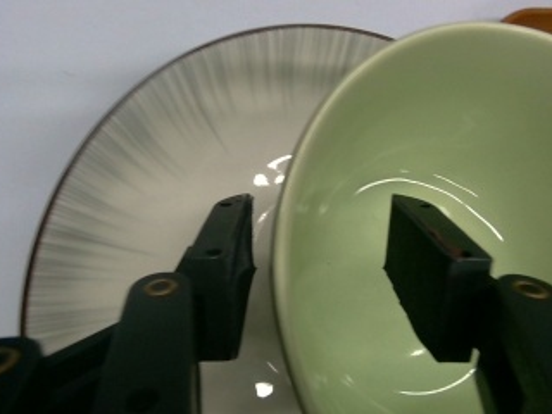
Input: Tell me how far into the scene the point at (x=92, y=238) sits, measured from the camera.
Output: Approximately 111 millimetres.
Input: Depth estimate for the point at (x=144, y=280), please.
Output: Approximately 69 millimetres.
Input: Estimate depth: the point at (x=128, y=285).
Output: Approximately 121 millimetres.
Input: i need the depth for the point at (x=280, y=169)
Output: Approximately 140 millimetres.
